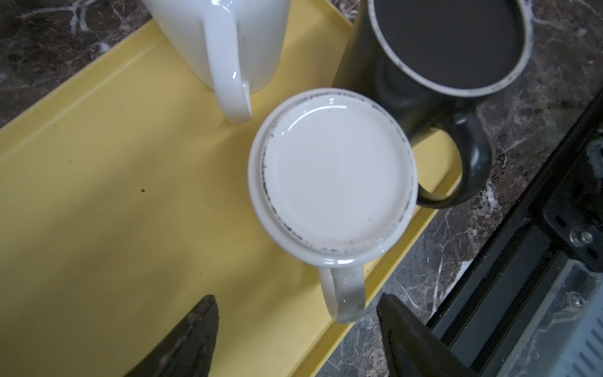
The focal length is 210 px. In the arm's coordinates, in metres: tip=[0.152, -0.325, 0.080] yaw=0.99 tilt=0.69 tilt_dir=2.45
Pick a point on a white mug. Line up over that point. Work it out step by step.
White mug: at (334, 181)
Going straight down, the gripper lands at: (288, 280)
Error right in the image ~ 0.015 m
Error up in the image ~ 0.053 m
Image right, in the arm's axes = (cos(yaw), sin(yaw)) = (cos(0.99), sin(0.99)) = (0.549, 0.836)
Image up, in the arm's axes = (-sin(yaw), cos(yaw)) = (-0.836, 0.549)
Move = error right * image right + error up * image up = 0.015 * (0.549, 0.836) + 0.053 * (-0.836, 0.549) = (-0.036, 0.042) m
New position = tip + move = (0.152, -0.325) + (-0.036, 0.042) = (0.116, -0.283) m
Distance to move = sqrt((-0.036)**2 + 0.042**2) = 0.055 m
Lined up before moving (within 0.02 m)? 0.055 >= 0.02, so no
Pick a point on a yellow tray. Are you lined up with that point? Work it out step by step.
Yellow tray: at (133, 231)
Going straight down, the gripper lands at: (288, 280)
Error right in the image ~ -0.118 m
Error up in the image ~ 0.035 m
Image right, in the arm's axes = (cos(yaw), sin(yaw)) = (cos(0.99), sin(0.99)) = (0.549, 0.836)
Image up, in the arm's axes = (-sin(yaw), cos(yaw)) = (-0.836, 0.549)
Move = error right * image right + error up * image up = -0.118 * (0.549, 0.836) + 0.035 * (-0.836, 0.549) = (-0.094, -0.079) m
New position = tip + move = (0.152, -0.325) + (-0.094, -0.079) = (0.058, -0.404) m
Distance to move = sqrt((-0.094)**2 + (-0.079)**2) = 0.123 m
Lined up (within 0.02 m)? 0.123 >= 0.02, so no
